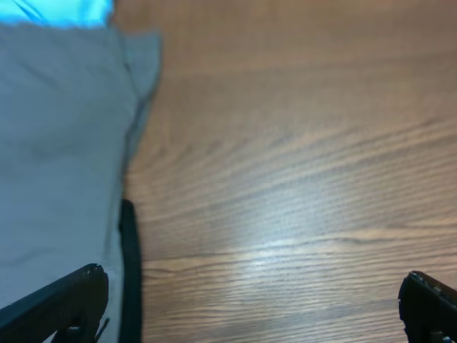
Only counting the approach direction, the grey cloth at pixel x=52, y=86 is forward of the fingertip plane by 25.2 centimetres.
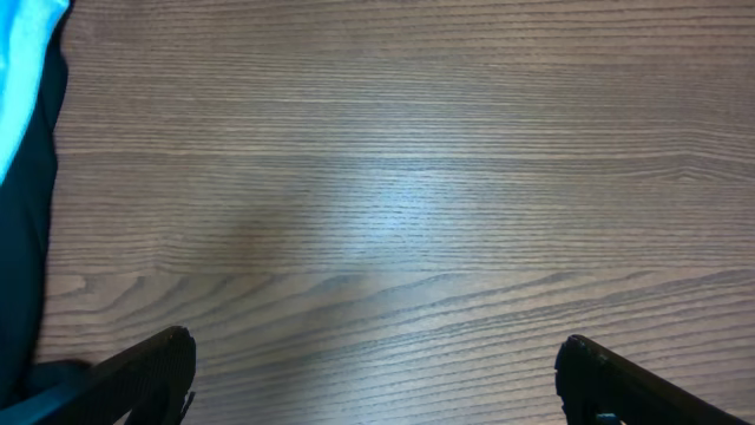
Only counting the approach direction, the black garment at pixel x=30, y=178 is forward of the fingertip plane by 17.3 centimetres.
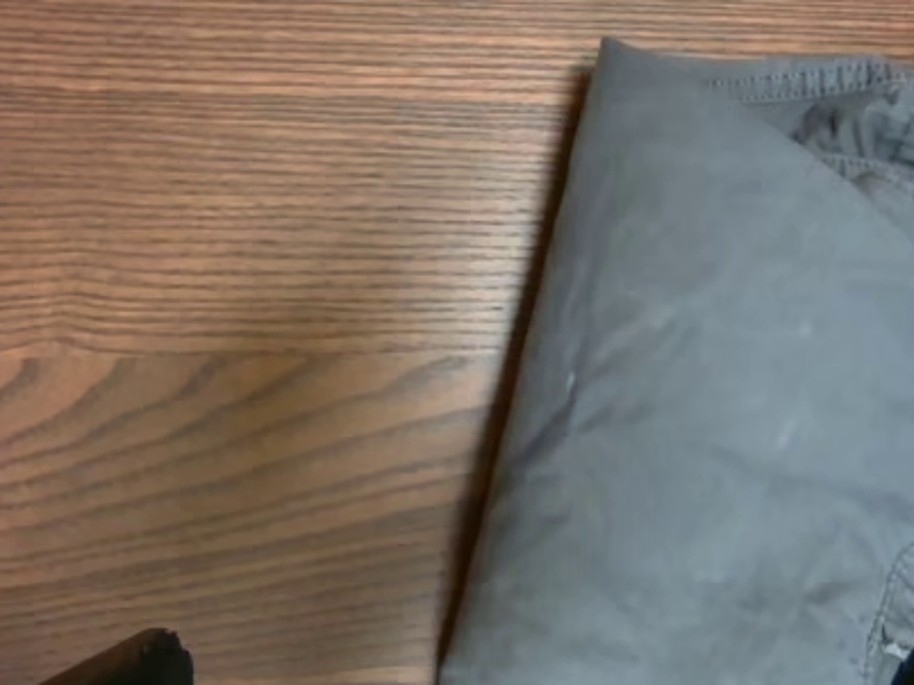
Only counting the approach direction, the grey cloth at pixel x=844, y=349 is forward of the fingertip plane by 18.1 centimetres.
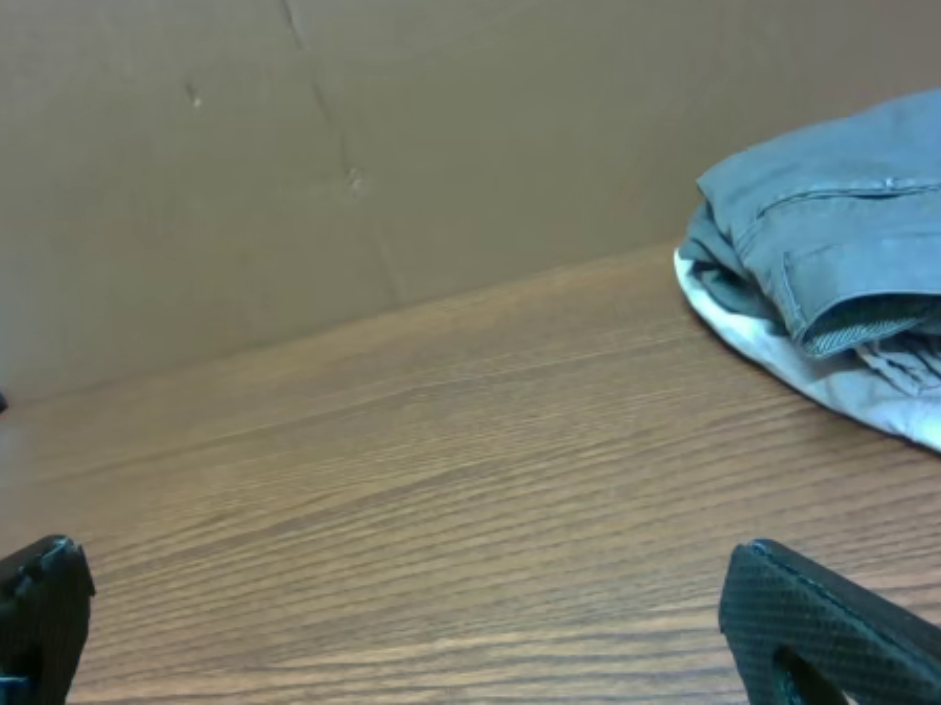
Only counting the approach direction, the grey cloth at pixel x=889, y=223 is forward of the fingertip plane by 24.2 centimetres.
